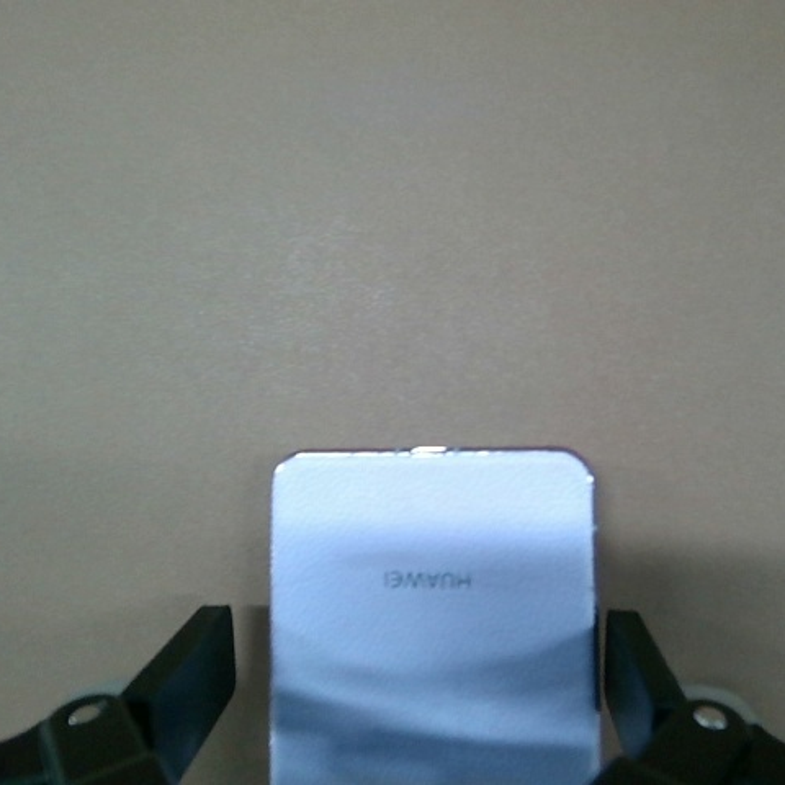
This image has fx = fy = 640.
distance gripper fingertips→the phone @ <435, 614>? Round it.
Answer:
roughly 1 in
